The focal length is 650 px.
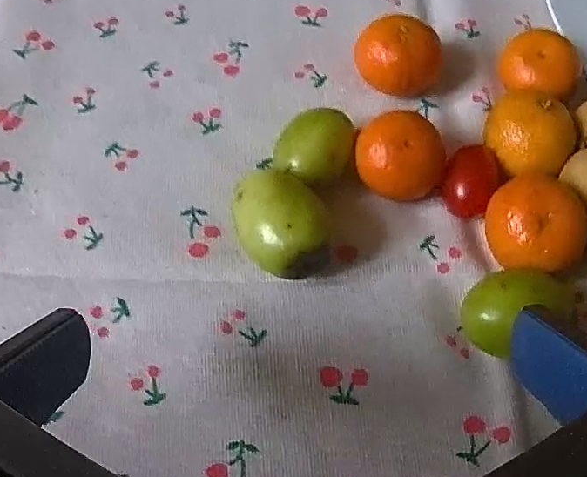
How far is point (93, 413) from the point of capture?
176 millimetres

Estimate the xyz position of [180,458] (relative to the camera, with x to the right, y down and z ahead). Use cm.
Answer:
(-3.1, 6.1, 17.1)

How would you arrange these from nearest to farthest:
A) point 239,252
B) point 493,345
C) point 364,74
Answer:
1. point 493,345
2. point 239,252
3. point 364,74

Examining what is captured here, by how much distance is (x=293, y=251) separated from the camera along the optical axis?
7.24 inches

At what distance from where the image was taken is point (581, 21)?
0.251m

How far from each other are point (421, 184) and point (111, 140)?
10.9 centimetres

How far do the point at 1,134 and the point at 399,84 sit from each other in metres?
0.147

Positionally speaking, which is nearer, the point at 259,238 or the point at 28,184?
the point at 259,238

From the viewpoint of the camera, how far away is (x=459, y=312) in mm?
196

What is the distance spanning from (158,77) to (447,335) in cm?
14.2

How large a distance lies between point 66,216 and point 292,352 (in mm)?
86

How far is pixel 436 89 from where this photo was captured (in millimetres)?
240

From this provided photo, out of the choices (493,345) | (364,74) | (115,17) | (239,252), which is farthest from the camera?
(115,17)

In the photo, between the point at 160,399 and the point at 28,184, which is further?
the point at 28,184

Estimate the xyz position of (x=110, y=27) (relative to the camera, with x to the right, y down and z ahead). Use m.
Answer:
(-0.076, -0.086, 0.250)

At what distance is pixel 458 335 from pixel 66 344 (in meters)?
0.117

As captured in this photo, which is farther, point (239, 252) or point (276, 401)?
point (239, 252)

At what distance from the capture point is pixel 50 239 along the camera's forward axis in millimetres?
202

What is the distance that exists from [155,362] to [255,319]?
32mm

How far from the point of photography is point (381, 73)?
0.740 feet

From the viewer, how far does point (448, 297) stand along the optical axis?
198mm

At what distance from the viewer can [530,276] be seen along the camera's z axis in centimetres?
17.9

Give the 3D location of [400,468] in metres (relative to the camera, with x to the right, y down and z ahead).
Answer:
(0.029, 0.065, 0.172)
